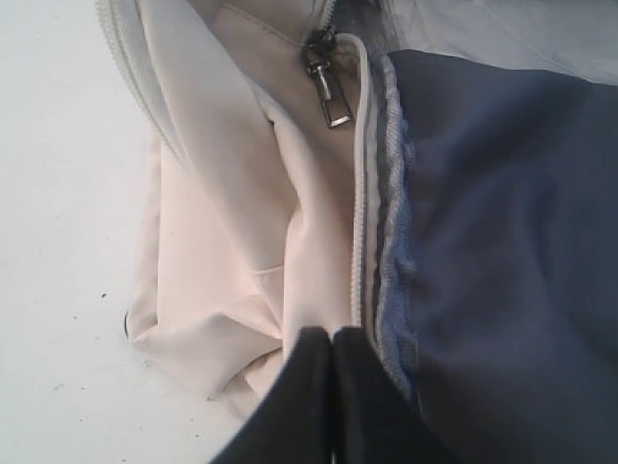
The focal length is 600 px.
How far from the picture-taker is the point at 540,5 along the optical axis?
40.4 cm

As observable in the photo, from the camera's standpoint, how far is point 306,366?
0.322 feet

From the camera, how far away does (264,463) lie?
2.89 inches

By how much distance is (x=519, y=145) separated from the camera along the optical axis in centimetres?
23.6

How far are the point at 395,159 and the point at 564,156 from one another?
0.364 feet

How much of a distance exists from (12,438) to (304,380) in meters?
0.197

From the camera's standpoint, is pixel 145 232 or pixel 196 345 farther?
pixel 145 232

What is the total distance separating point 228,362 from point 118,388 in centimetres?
5.8

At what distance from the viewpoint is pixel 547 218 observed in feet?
0.725

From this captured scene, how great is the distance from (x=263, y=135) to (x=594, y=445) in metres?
0.136

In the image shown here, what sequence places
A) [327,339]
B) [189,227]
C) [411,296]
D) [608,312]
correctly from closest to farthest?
[327,339] → [411,296] → [608,312] → [189,227]

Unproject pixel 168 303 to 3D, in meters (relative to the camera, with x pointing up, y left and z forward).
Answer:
(-0.029, 0.058, 0.251)

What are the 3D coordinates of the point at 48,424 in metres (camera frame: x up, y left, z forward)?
(-0.076, 0.104, 0.247)

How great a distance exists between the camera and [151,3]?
18.9 cm

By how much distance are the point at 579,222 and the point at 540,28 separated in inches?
8.25

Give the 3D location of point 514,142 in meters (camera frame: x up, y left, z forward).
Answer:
(0.035, -0.080, 0.233)

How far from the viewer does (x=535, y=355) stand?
0.582 feet

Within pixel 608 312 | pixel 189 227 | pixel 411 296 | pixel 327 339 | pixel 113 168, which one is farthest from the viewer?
pixel 113 168

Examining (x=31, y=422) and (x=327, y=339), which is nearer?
(x=327, y=339)

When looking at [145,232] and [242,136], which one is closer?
[242,136]

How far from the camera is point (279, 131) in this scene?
19.5 centimetres

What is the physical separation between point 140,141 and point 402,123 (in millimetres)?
235

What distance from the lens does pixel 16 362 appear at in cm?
26.7
